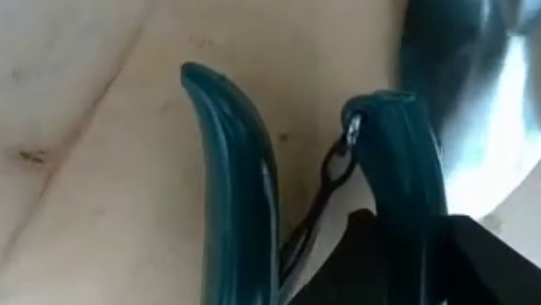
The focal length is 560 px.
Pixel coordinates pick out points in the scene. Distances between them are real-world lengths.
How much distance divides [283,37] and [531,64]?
0.054 meters

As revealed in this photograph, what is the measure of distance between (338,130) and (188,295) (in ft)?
0.158

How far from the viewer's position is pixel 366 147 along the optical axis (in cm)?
10.3

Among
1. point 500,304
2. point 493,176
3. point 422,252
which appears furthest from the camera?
point 493,176

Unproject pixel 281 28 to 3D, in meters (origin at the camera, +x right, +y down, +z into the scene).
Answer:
(0.003, -0.024, 0.109)

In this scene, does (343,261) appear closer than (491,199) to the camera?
Yes

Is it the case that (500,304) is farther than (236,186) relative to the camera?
No

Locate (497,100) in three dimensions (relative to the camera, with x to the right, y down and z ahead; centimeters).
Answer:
(4.9, -1.1, 11.5)

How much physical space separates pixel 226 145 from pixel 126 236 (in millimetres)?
31

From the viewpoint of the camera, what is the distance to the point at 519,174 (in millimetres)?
123

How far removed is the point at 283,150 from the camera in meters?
0.116

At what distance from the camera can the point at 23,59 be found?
0.107 m

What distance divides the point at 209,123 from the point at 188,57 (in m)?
0.014

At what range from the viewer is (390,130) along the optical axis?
101 mm

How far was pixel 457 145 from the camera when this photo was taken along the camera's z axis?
11.7 centimetres

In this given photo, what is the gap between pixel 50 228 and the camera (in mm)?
118

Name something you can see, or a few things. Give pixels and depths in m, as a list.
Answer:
- shears (407, 171): 0.101 m

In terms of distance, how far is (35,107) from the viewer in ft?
0.361
